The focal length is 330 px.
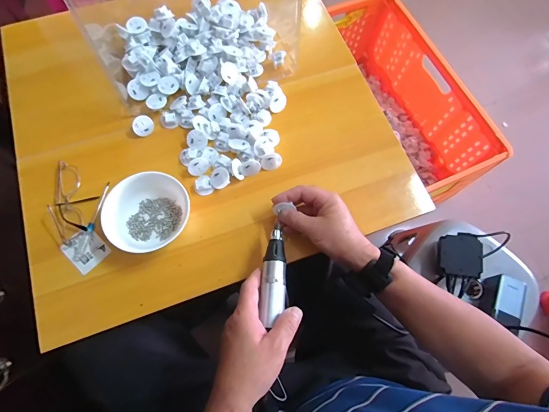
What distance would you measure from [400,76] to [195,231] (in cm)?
86.9

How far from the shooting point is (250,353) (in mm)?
333

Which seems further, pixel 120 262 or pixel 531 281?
pixel 531 281

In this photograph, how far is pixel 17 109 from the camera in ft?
1.773

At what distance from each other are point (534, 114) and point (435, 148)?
678 mm

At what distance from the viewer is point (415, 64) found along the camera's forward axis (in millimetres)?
947

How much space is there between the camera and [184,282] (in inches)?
17.90

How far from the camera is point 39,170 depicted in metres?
0.500

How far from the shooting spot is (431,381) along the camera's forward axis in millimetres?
483

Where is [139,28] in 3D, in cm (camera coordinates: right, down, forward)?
(-22.4, -29.3, 54.7)

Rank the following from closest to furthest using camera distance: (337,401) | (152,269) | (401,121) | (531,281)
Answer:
(337,401) → (152,269) → (531,281) → (401,121)

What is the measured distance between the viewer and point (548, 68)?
132.2 centimetres

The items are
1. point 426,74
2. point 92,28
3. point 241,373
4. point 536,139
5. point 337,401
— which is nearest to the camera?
point 241,373

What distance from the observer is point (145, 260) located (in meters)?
0.471

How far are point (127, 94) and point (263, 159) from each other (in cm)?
24.6

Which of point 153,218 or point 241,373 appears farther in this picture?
point 153,218

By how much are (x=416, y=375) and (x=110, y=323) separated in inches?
16.93

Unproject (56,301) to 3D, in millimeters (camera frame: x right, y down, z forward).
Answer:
(-294, 129, 445)

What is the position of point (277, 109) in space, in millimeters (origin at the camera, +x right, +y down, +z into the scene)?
(4, -160, 546)

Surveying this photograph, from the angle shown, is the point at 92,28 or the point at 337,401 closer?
the point at 337,401

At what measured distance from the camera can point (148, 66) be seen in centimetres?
53.4

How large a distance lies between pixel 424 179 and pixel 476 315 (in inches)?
27.04

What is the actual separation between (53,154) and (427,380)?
654 millimetres
